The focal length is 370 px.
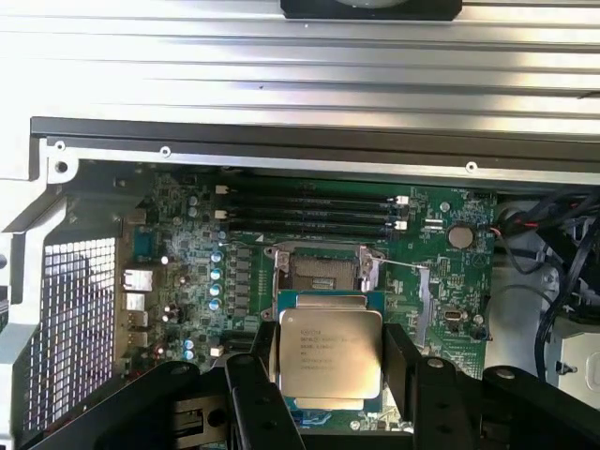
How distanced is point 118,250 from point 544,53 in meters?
0.405

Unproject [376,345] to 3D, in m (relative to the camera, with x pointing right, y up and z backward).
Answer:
(0.029, -0.044, -0.139)

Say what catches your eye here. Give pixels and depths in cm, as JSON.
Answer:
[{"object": "cpu", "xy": [330, 351], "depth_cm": 14.0}]

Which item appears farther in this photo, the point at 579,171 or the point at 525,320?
the point at 525,320

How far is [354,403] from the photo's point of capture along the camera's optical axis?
5.43 inches

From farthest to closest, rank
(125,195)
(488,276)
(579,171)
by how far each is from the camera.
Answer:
(488,276) → (125,195) → (579,171)

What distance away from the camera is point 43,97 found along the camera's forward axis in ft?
1.131

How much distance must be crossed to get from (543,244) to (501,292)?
57mm

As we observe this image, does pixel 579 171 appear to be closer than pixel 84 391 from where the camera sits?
Yes

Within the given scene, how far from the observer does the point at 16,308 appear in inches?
7.43

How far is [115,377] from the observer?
0.964 feet

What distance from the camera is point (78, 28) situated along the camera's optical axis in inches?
13.53

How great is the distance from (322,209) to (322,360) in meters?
0.186

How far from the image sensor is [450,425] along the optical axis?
7.6cm

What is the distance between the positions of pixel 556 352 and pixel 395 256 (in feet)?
0.423

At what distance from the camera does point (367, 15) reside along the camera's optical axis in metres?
0.329

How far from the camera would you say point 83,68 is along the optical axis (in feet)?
1.127

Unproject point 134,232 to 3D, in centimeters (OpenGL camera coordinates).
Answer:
(-13.9, -0.2, -30.9)
